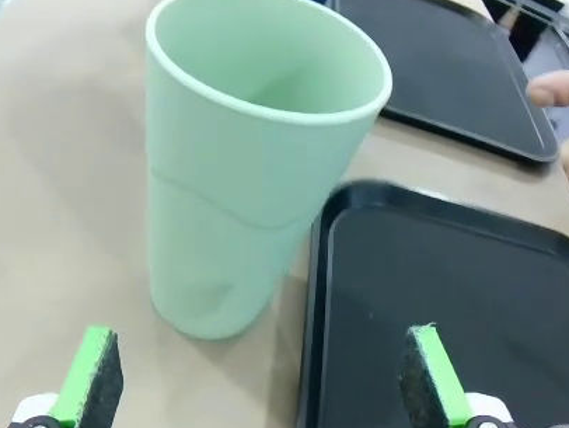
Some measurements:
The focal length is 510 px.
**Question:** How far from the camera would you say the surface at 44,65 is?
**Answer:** Roughly 38.2 centimeters.

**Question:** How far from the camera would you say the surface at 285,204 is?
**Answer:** Roughly 17.8 centimeters.

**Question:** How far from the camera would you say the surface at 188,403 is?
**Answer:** Roughly 24.1 centimeters.

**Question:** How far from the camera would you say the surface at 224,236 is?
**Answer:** Roughly 19.1 centimeters.

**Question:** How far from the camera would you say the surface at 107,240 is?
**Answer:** Roughly 29.1 centimeters.

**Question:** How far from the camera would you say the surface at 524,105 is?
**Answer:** Roughly 53.9 centimeters.

